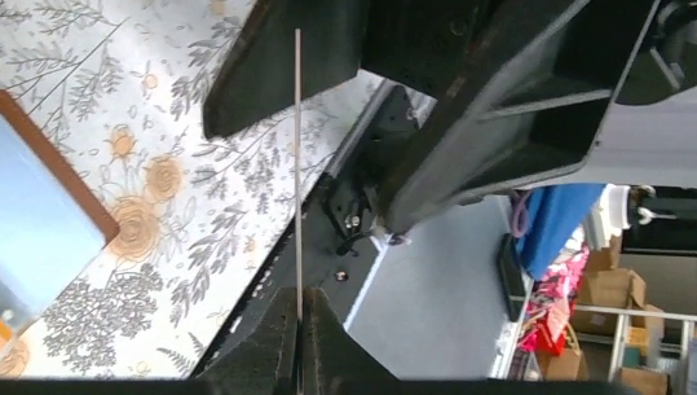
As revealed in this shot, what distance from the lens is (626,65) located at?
15.6cm

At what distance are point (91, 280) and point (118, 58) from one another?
0.14 metres

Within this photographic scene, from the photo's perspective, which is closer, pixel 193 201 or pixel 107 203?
pixel 107 203

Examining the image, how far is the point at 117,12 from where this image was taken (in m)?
0.34

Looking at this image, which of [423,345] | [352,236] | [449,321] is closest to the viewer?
[352,236]

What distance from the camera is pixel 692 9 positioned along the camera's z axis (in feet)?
0.80

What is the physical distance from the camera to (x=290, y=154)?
0.48m

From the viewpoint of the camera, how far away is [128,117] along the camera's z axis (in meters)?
0.35

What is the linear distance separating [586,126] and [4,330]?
0.913 feet

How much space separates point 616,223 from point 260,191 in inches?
49.30

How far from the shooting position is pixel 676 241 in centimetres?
456.1

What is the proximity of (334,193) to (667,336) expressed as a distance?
4.34 metres

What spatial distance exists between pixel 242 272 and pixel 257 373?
13.99 inches

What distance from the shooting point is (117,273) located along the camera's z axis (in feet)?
1.10

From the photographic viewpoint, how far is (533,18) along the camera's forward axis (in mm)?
131

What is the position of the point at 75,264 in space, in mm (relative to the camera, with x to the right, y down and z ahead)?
(-154, 38, 302)

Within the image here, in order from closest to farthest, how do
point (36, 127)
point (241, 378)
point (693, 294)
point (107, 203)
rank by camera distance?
1. point (241, 378)
2. point (36, 127)
3. point (107, 203)
4. point (693, 294)

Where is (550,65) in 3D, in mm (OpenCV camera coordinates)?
(55, -36, 159)

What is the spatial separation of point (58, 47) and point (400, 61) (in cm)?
21.7

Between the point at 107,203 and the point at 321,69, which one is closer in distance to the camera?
the point at 321,69

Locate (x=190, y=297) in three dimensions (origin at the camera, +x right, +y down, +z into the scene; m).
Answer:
(-0.113, 0.071, 0.387)

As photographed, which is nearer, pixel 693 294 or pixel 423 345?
pixel 423 345

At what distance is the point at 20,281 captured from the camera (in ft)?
0.91
